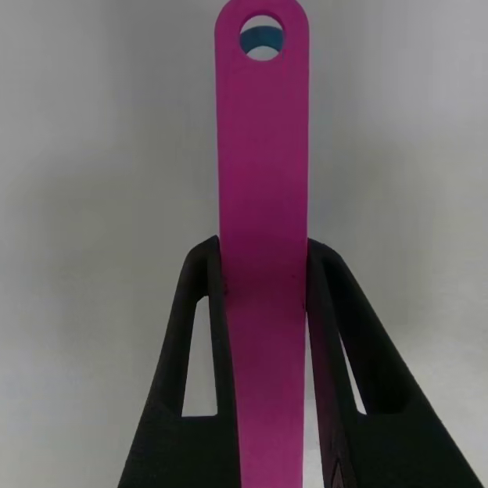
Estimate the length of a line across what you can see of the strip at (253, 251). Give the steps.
Physical size ≈ 1.9 cm
Opposite edges: (220, 251), (307, 251)
Size in pixels = 307 − 220 = 87 px
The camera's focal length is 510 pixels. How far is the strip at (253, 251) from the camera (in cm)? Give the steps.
Distance from the camera = focal length × physical size / size in pixels = 510 × 1.9 / 87 = 11.1 cm
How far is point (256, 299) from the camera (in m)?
0.12
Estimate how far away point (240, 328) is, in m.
0.12
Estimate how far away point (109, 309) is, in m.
0.15
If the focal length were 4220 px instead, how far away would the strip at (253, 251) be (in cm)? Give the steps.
Distance from the camera = focal length × physical size / size in pixels = 4220 × 1.9 / 87 = 92.2 cm
